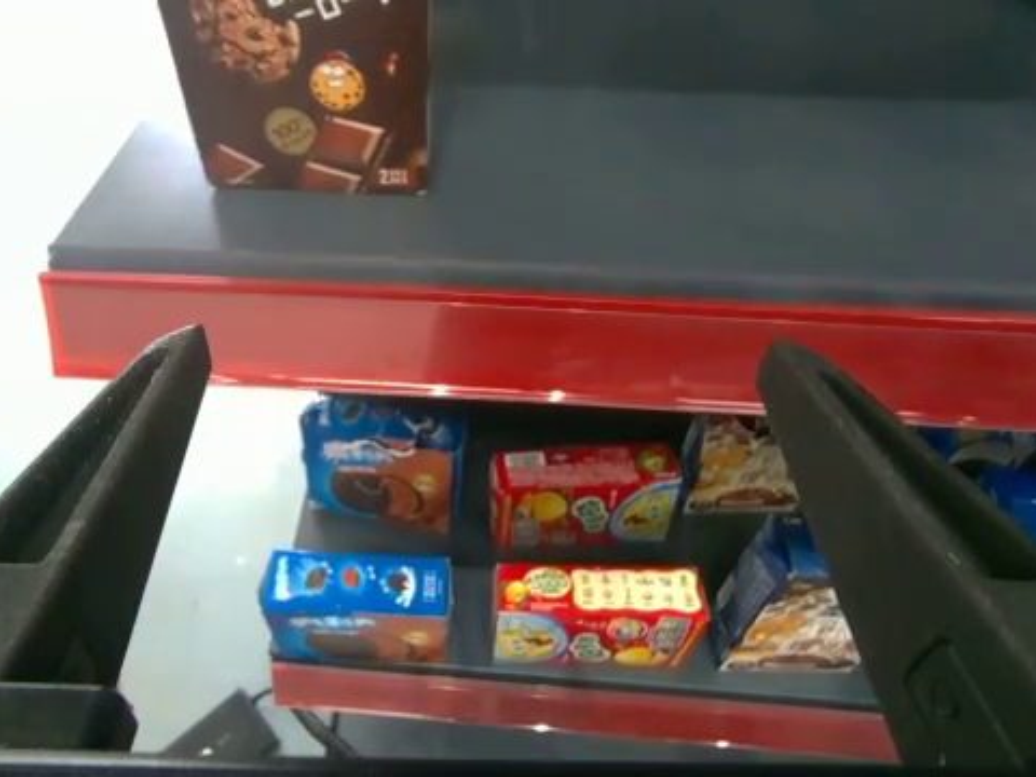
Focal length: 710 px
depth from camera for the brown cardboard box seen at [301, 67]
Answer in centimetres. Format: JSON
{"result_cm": 24.0}

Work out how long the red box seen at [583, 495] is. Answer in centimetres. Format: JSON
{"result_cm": 15.0}

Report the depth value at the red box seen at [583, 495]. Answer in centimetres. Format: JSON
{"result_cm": 56.7}

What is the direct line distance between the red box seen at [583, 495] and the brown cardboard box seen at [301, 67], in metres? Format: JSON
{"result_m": 0.416}

